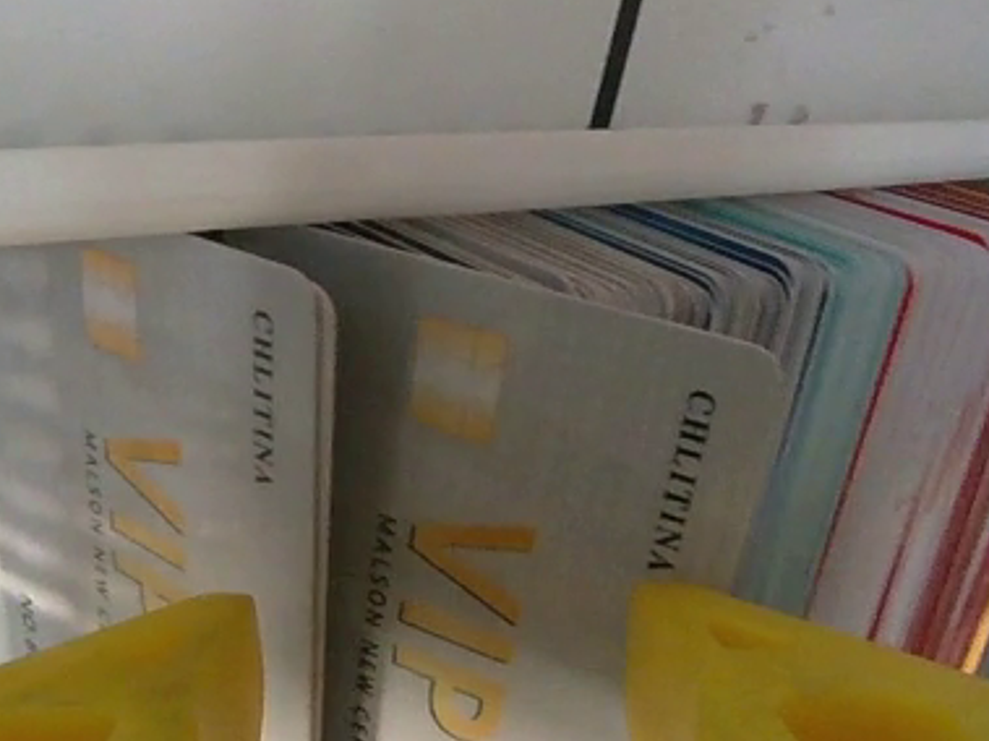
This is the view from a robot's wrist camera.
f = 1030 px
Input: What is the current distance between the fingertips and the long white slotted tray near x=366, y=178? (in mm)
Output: 43 mm
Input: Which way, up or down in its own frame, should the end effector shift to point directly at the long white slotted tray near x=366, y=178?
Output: up
